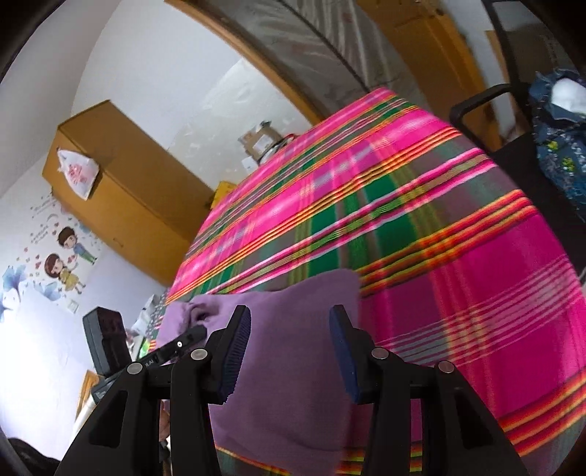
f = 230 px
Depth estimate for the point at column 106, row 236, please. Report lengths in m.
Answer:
About 1.235m
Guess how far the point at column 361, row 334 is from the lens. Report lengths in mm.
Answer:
About 87mm
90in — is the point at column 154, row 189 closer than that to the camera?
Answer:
Yes
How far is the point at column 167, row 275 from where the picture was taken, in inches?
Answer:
About 62.5in
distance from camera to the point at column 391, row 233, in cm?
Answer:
About 18.9cm
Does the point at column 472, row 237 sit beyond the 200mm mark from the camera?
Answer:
No
